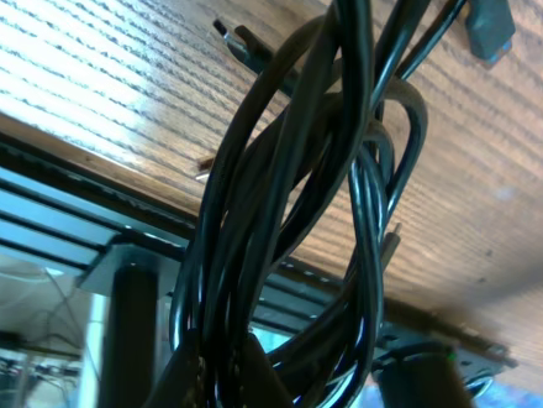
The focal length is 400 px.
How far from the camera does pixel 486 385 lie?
412 millimetres

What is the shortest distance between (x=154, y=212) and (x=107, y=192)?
2.6cm

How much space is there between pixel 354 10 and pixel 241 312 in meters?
0.069

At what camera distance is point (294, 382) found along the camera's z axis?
0.122 metres

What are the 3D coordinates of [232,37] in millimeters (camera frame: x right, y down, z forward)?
(-15, -63, 153)

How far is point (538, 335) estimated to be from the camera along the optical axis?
1.373 feet

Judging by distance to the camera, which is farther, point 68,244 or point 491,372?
point 491,372

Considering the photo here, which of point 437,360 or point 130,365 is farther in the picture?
point 437,360

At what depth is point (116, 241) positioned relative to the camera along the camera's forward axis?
0.640 ft

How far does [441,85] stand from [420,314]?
21.5cm

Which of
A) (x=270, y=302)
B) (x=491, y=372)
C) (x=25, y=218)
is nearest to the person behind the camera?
(x=25, y=218)

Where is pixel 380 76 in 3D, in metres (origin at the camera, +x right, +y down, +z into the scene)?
(0.025, -0.030, 0.098)

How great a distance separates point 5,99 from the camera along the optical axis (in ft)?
0.504

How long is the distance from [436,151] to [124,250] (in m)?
0.167

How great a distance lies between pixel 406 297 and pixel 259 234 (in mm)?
267

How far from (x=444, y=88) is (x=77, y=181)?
173 millimetres

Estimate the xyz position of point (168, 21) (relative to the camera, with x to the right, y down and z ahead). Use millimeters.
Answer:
(-38, -67, 145)

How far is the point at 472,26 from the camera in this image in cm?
16.6

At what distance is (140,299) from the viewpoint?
0.651 ft

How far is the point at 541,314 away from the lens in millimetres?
382

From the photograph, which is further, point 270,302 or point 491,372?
point 491,372

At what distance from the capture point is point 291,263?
261 millimetres

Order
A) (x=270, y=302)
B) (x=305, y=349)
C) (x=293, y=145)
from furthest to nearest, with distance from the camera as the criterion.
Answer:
(x=270, y=302)
(x=305, y=349)
(x=293, y=145)
